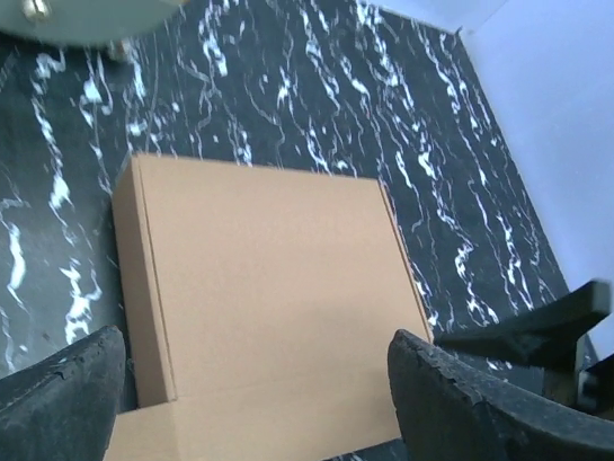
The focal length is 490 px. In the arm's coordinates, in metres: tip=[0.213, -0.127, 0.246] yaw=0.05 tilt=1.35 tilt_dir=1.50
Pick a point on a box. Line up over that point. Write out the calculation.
Box: pixel (269, 292)
Going straight down, the gripper lands at: (87, 427)
Error right in the image ≈ 0.107 m
Error up in the image ≈ 0.101 m
Image right, in the arm's axes = (cos(yaw), sin(yaw)) = (cos(0.05), sin(0.05)) = (0.999, 0.050)
Image up, in the arm's axes = (-sin(yaw), cos(yaw)) = (-0.050, 0.999)
Move = error right × image right + error up × image up = 0.107 × (0.999, 0.050) + 0.101 × (-0.050, 0.999) = (0.102, 0.106) m
New position = tip + move = (0.213, -0.127) + (0.102, 0.106) = (0.315, -0.021) m
Distance to move = √(0.102² + 0.106²) = 0.147 m
Lined up already (within 0.02 m)? 0.147 ≥ 0.02, so no
